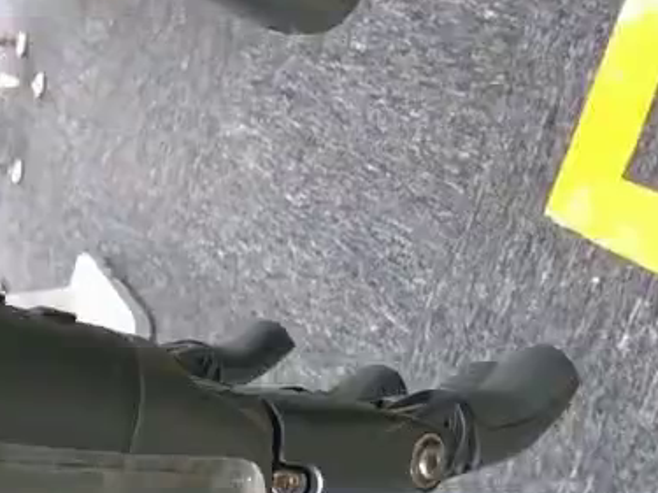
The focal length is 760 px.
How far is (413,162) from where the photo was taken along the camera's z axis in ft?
2.585

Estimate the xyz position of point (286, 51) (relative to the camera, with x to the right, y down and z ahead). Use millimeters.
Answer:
(-52, -250, 960)

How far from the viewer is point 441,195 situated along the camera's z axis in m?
0.758

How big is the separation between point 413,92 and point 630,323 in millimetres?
333

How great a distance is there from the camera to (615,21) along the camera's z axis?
0.622 meters

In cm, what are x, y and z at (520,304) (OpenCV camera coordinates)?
(17.3, 5.1, 68.0)

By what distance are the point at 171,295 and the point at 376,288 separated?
408 mm

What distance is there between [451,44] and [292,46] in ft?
0.869

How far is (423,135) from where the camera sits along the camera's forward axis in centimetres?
77.9

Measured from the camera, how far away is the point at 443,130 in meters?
0.760

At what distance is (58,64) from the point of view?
4.837 ft

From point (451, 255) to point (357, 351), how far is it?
0.540 ft

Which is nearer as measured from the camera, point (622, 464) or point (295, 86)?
point (622, 464)

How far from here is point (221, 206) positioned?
1040 mm

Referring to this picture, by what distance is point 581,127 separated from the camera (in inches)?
25.22

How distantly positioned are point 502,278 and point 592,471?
0.590ft

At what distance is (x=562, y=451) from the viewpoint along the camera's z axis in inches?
25.23

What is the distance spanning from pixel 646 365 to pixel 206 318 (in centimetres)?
61.9

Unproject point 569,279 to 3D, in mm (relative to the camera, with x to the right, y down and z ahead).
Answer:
(207, 28, 644)
